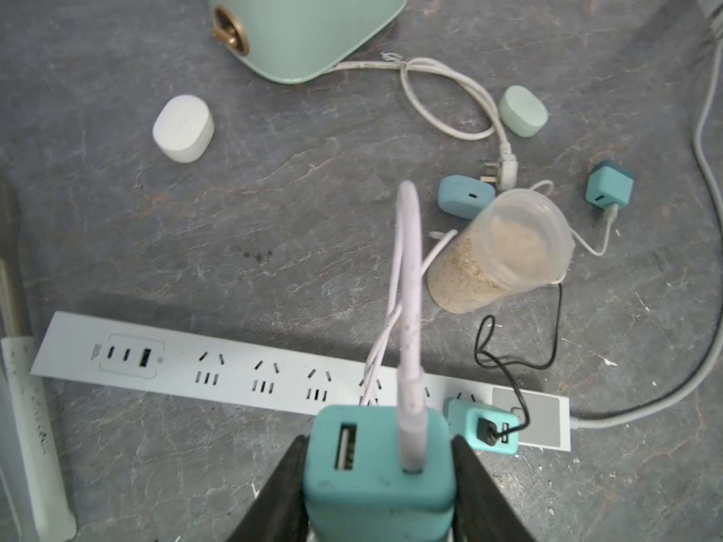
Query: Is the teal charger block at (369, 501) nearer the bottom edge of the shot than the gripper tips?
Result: yes
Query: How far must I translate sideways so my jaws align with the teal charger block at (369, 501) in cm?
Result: left: 0.2
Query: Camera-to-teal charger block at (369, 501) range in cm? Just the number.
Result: 7.0
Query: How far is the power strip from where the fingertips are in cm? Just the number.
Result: 24.6
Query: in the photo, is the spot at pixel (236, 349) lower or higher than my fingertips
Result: higher
